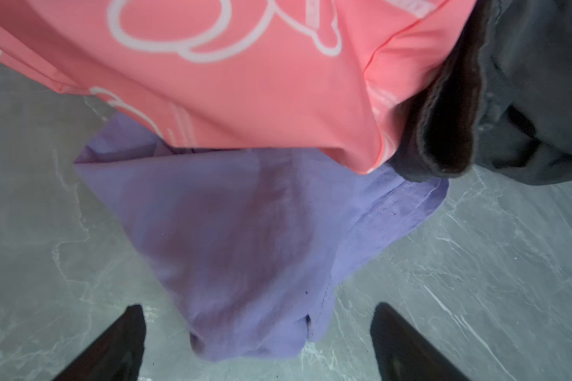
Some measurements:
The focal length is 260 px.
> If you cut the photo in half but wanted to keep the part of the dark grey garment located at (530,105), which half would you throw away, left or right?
Left
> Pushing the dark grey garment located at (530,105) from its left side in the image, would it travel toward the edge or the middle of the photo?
The edge
